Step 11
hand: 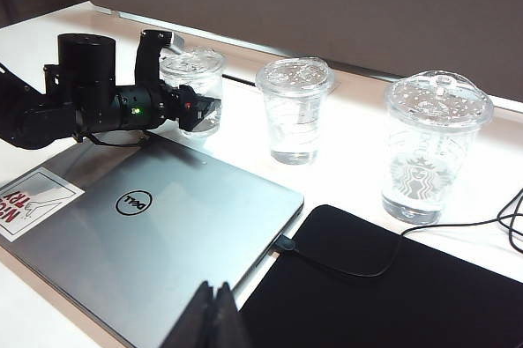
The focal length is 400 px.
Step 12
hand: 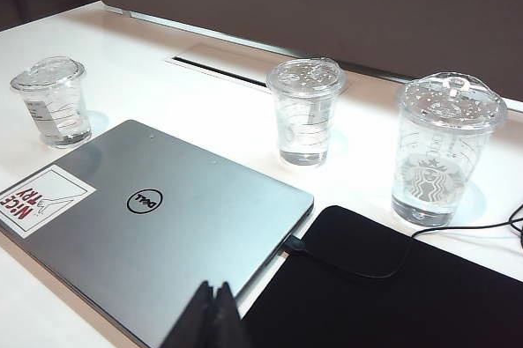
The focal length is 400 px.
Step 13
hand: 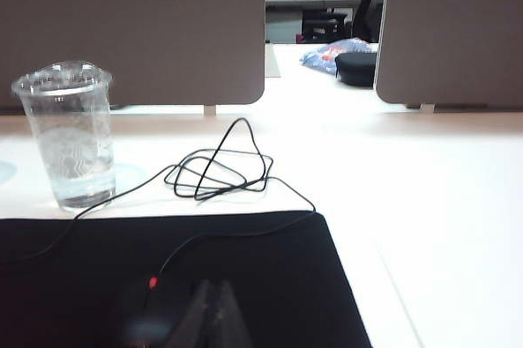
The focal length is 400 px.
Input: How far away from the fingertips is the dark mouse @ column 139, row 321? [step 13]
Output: 205 mm.
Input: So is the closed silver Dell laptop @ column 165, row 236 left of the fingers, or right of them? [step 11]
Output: Left.
